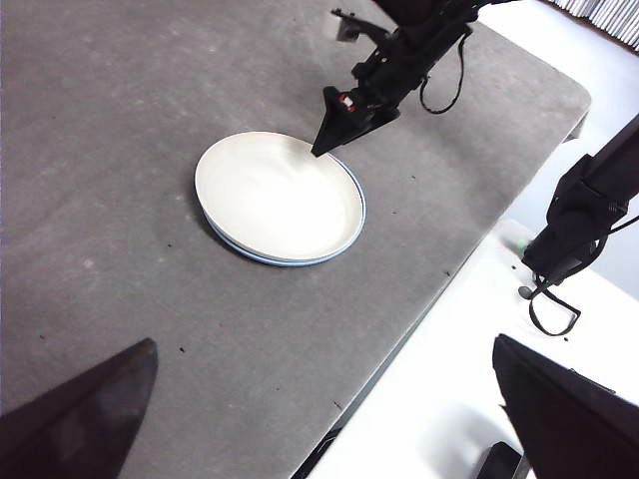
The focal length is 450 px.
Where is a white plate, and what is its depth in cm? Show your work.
Location: (287, 207)
Endpoints: (201, 159), (354, 239)
Size in pixels = √((354 - 201)² + (239 - 159)²) = 173 px
Actual size ≈ 20.1 cm
Distance = focal length · actual size / size in pixels = 450 · 20.1 / 173 = 52.3 cm
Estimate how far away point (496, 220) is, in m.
0.639
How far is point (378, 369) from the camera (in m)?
0.474
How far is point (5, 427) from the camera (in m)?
0.080
